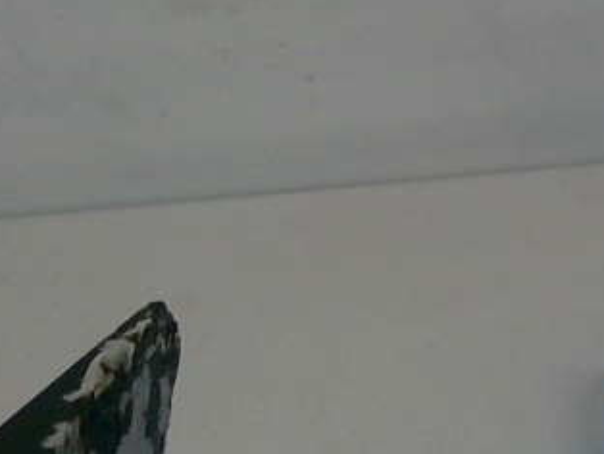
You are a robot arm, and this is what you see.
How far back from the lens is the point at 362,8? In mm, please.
457 mm
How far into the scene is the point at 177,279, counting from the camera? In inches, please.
18.2 in
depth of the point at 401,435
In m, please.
0.354 m
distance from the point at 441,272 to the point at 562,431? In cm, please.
11.5 cm
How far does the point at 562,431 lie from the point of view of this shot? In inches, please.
13.1 in
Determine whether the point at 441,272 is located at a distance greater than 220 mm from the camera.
yep
